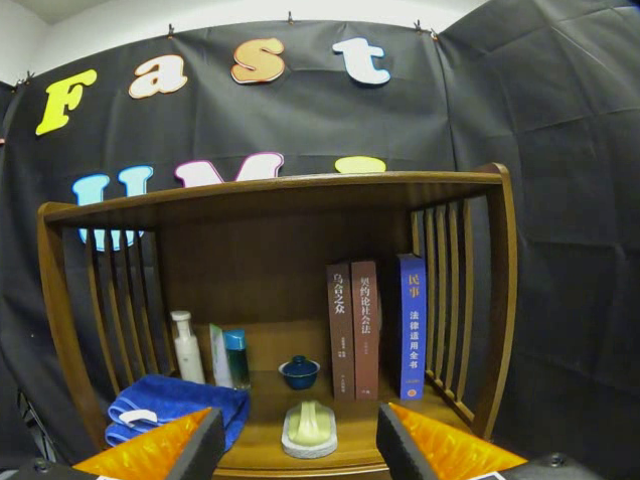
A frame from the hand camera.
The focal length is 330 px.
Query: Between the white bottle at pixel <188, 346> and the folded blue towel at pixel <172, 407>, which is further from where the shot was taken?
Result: The white bottle.
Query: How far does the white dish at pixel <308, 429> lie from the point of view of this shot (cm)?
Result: 34.9 cm.
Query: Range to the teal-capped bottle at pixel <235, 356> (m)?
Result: 0.531 m.
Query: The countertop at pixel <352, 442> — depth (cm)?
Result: 36.4 cm.
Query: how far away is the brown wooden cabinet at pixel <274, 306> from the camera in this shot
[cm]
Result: 64.5 cm.
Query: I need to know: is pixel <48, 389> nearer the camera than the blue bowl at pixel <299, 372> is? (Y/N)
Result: N.
